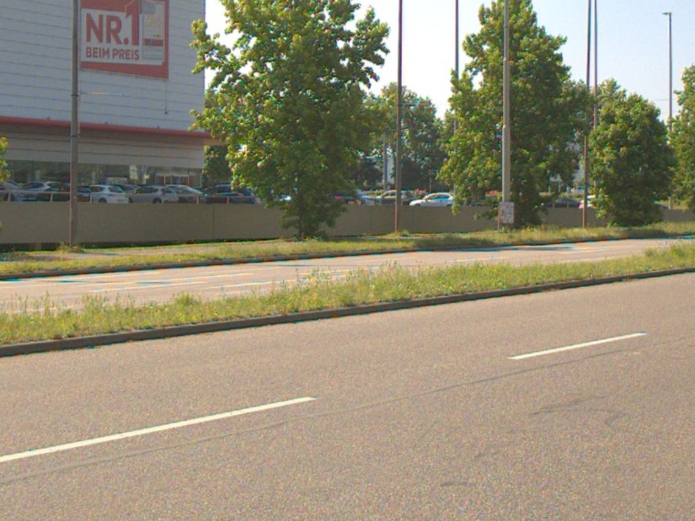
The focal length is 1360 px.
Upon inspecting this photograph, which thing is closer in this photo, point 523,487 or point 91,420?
point 523,487

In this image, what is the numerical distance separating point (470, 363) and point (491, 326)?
3.30 metres

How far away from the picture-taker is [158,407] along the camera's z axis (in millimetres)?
9880

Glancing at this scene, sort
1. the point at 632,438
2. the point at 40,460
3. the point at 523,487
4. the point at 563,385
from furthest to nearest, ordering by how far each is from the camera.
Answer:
1. the point at 563,385
2. the point at 632,438
3. the point at 40,460
4. the point at 523,487

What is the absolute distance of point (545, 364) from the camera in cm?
1239

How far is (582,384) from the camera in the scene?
11.1 meters

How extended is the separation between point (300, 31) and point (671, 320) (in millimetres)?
31182

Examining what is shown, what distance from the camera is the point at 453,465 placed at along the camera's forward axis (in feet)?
25.9

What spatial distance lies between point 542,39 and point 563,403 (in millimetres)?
49911

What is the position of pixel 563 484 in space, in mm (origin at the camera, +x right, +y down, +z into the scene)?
(1168, 1148, 7419)

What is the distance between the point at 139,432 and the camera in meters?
8.88

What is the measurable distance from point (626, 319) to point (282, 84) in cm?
3081

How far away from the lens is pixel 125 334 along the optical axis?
13701 mm

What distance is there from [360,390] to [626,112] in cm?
6223

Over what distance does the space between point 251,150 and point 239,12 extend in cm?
491

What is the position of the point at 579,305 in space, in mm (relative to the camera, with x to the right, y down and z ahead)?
(3156, 582, 18524)

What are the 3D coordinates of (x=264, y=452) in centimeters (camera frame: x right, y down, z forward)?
(-50, 109, 825)

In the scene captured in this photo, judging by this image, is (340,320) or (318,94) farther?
(318,94)

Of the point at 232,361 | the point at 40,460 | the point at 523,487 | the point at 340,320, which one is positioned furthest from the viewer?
the point at 340,320

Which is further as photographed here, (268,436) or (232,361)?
(232,361)

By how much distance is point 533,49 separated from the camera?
58.2 m

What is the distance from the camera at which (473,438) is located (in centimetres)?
865

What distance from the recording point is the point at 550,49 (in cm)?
5792
